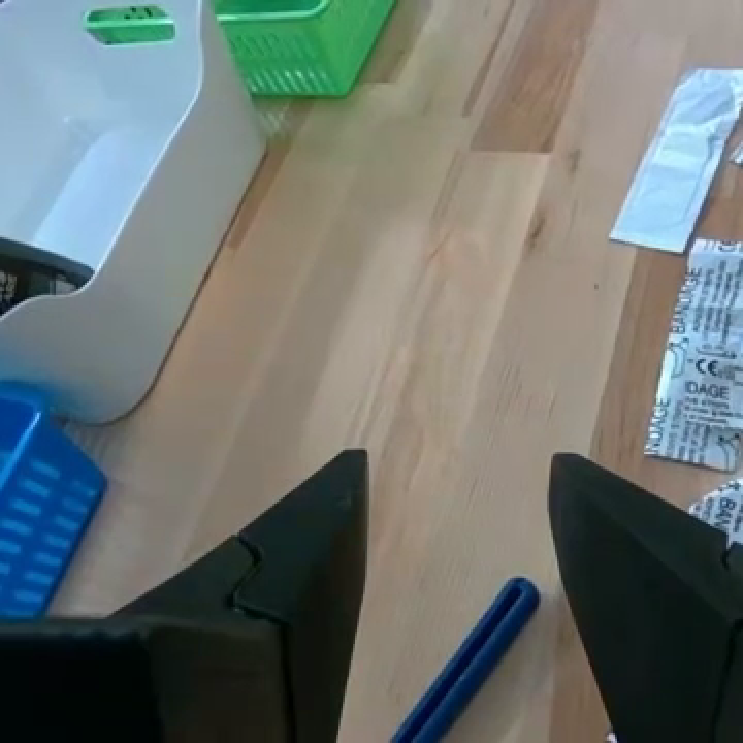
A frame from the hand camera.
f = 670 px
To point the jaws dead-on at the thin blue razor at (469,659), how much should they move horizontally and vertically in the tool frame in centimeters? Don't use digits. Answer: one centimetre right, then nine centimetres down
Would the gripper still be short of the thin blue razor at (469,659) after advancing 10 centimetres in the direction it points? Reply YES or NO. Answer: NO
